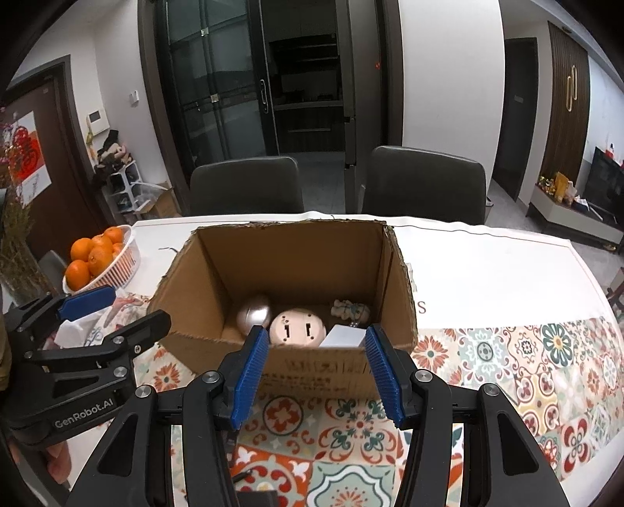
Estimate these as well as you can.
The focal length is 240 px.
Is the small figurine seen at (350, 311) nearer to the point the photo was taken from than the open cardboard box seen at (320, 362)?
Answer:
No.
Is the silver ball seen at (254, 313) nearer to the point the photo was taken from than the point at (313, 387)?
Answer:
No.
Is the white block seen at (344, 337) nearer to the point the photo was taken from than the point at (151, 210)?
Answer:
Yes.
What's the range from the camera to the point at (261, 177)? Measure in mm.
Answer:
I'd say 606 mm.
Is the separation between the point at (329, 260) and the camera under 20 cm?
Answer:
No.
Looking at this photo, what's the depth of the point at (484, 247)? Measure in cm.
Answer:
Maybe 43.1 cm.
